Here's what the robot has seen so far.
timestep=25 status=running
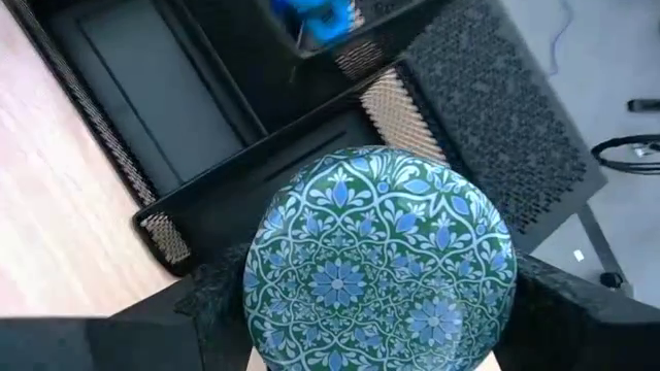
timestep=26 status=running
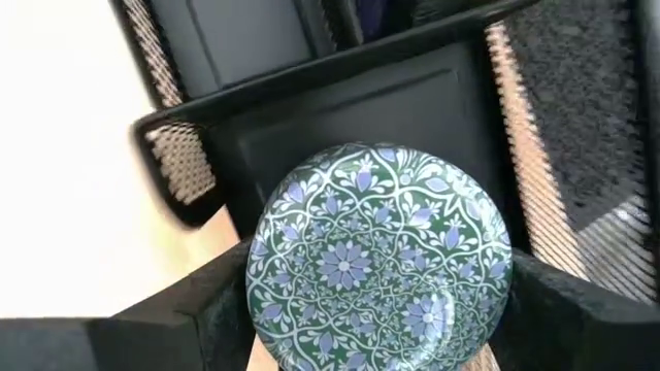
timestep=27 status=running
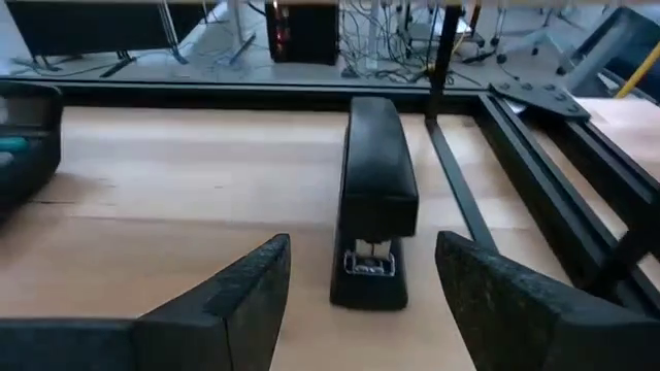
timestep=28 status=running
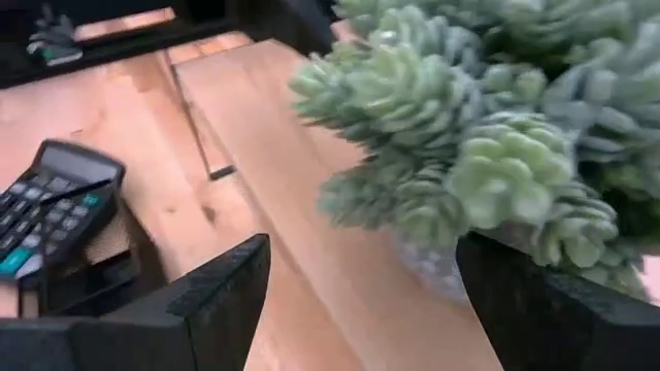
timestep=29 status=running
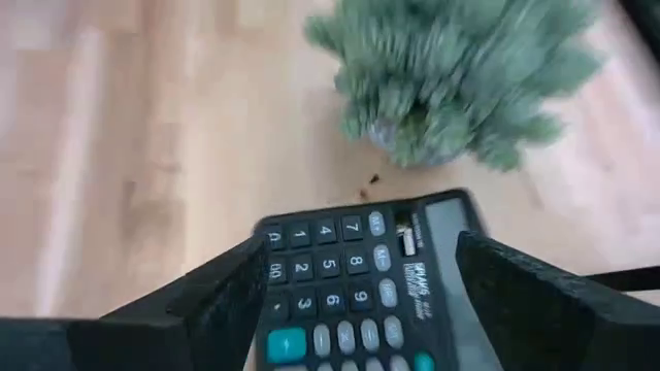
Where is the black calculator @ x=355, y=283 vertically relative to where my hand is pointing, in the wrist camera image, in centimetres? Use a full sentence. For the arm to point straight at the black calculator @ x=355, y=283, its up/down shift in the gripper's own frame is 7.3 centimeters down.
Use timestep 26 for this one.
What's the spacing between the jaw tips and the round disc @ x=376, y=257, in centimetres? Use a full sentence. The distance from the fingertips to the round disc @ x=376, y=257 is 2.8 centimeters.
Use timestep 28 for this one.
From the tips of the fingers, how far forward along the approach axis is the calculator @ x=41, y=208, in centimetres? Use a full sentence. Along the tool axis, the calculator @ x=41, y=208 sits beyond the tool tip by 21.5 centimeters.
